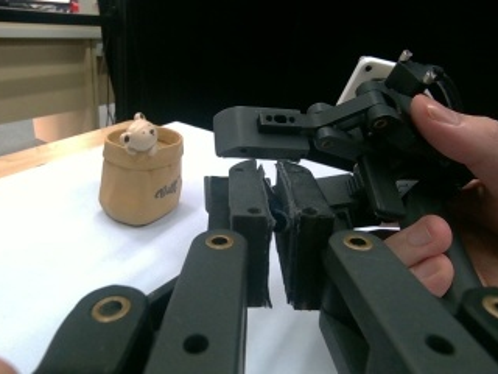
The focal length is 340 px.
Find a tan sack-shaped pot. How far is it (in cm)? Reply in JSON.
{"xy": [140, 178], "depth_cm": 30.7}
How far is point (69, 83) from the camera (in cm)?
169.7
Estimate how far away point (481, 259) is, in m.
0.16
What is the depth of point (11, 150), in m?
2.02
